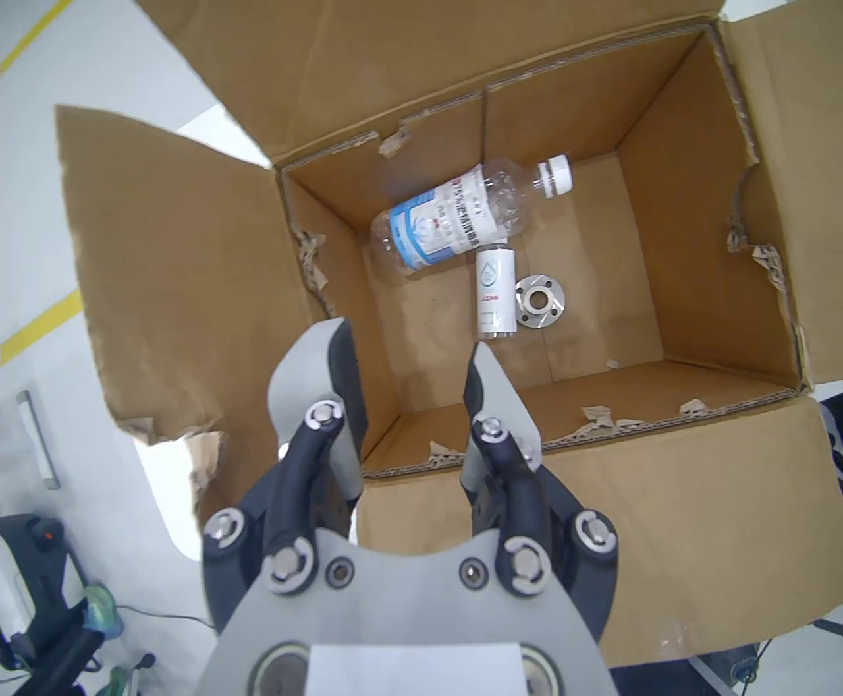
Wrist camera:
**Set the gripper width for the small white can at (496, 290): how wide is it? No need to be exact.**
36 mm

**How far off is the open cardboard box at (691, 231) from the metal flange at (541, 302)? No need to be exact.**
131 mm

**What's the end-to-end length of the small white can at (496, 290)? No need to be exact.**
87 mm

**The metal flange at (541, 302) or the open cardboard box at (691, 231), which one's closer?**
The open cardboard box

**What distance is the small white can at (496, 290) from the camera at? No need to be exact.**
296 mm

